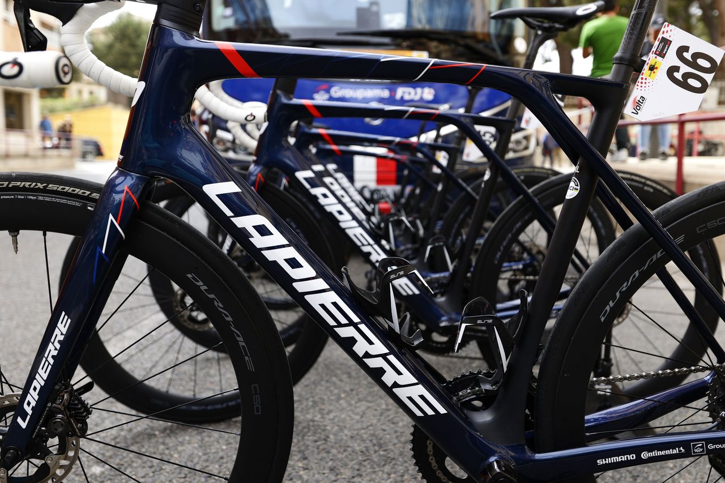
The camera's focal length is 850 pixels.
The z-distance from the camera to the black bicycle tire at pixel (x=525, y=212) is 2.17 metres.
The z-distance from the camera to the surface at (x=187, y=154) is 1.45 metres.
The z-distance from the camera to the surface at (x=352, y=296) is 1.52 metres.
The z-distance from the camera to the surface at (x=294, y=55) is 1.43 metres.
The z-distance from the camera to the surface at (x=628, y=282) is 1.47 metres.
